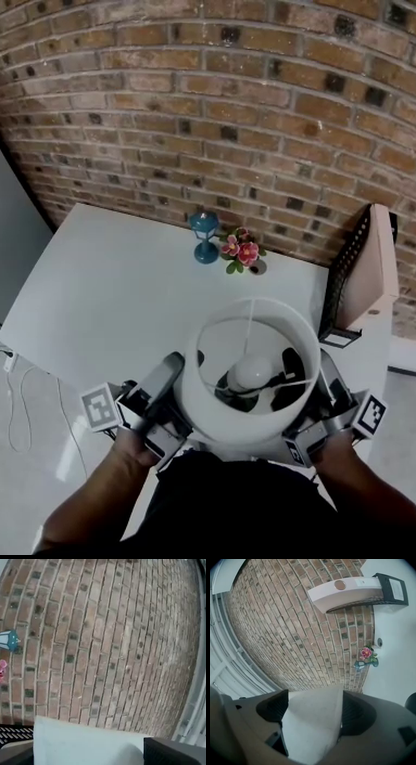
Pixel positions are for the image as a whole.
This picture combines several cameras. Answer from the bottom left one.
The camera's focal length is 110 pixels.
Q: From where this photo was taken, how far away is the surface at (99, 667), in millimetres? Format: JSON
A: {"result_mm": 570}
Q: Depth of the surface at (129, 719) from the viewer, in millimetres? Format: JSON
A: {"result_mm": 697}
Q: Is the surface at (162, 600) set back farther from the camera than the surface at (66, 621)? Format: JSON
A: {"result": true}
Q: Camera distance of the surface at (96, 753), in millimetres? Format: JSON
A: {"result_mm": 65}
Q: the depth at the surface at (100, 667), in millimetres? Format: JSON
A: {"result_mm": 571}
